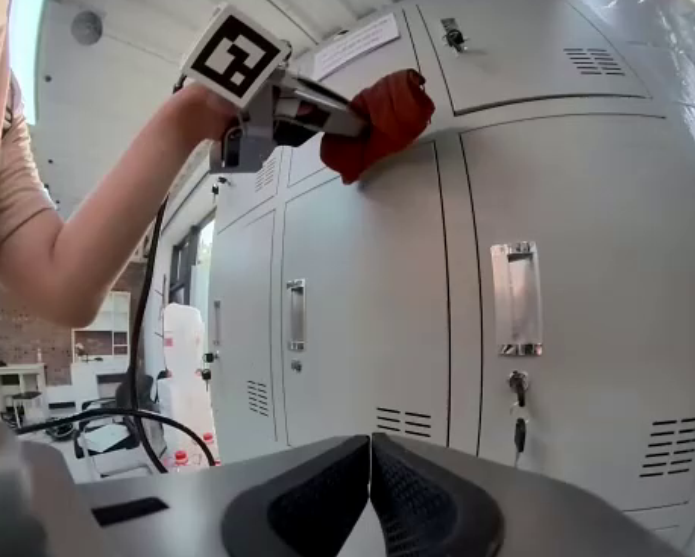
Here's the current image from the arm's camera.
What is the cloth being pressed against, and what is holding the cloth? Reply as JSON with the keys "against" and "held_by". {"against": "metal lockers", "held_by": "gripper"}
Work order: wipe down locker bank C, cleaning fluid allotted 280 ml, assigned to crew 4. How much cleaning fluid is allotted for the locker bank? 280 ml
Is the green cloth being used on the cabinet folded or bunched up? The cloth is red, and it's bunched up.
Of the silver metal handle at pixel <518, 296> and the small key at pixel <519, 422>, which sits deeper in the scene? The silver metal handle
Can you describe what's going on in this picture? A person's arm is using a gripper with a black and white square marker to hold a red cloth against a bank of grey metal lockers, with another gripper's black fingertips at the bottom of the view.
